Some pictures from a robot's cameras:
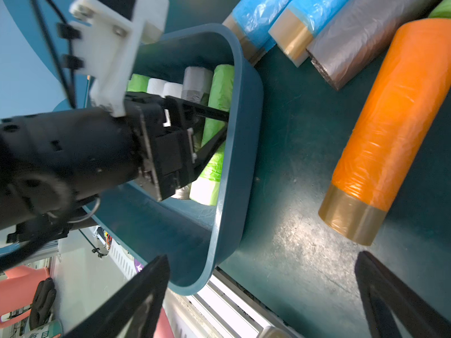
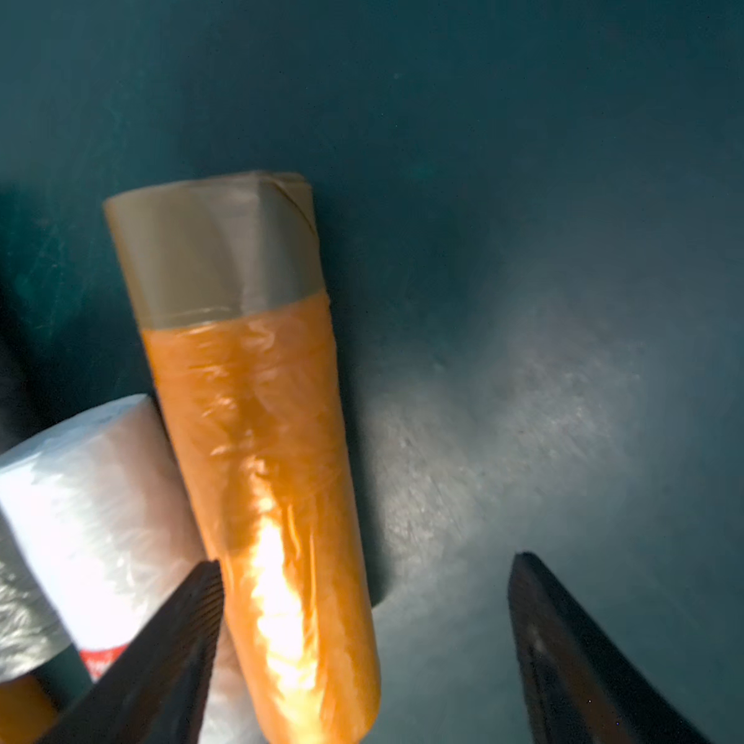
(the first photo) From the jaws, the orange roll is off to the right as seen in the photo.
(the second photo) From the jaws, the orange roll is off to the left as seen in the photo.
